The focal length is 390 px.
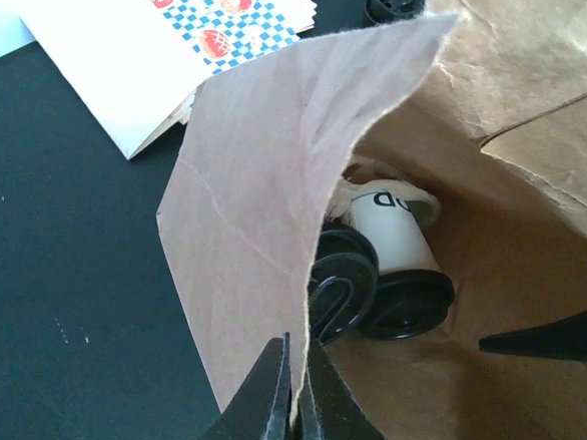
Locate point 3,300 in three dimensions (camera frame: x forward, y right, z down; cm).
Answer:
(41.7, -31.2, 8.6)

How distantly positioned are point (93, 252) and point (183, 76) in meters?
0.227

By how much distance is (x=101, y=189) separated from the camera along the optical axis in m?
0.470

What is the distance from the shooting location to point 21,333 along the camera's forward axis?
0.405m

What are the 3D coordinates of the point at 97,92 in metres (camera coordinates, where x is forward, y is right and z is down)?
(0.492, -0.247, -0.160)

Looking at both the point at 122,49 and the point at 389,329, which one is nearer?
the point at 389,329

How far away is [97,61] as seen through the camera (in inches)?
19.37

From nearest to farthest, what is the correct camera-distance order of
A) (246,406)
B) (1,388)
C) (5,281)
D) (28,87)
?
(246,406), (1,388), (5,281), (28,87)

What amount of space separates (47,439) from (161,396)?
0.111m

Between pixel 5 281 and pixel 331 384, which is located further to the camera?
pixel 5 281

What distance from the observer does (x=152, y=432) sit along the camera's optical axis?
0.377 m

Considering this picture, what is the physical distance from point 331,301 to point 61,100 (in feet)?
1.543

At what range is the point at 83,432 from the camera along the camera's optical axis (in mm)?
374

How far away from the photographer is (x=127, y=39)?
48.1cm

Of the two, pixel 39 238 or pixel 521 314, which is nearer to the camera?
pixel 521 314

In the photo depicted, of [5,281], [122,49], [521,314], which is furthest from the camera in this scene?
[122,49]

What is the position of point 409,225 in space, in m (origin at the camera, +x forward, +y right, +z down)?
(0.305, 0.090, 0.004)

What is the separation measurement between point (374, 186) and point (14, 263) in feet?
1.312

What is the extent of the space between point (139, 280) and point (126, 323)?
47mm

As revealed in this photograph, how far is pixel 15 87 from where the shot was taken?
1.703ft

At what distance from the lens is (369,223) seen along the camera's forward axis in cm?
30.5

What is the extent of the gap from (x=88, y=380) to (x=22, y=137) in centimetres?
31.5

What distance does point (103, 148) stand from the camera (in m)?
0.490
